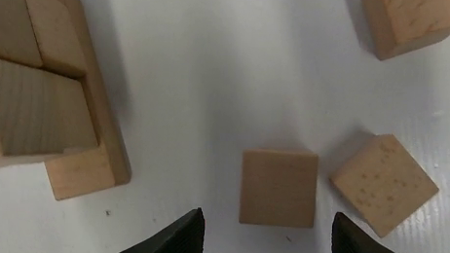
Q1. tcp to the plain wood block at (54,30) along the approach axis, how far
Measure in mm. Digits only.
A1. 55

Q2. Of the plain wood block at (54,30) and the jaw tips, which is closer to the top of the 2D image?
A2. the plain wood block at (54,30)

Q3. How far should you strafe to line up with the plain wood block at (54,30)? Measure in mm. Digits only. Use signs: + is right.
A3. -84

